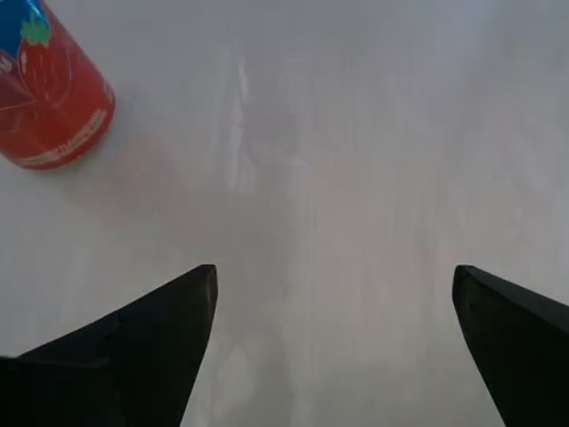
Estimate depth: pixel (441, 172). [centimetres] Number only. 17.4
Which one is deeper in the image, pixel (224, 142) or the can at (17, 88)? pixel (224, 142)
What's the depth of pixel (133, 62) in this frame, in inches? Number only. 9.3
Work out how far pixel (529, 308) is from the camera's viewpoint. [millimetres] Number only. 74
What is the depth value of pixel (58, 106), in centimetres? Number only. 17.7
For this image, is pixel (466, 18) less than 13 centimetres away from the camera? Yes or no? No
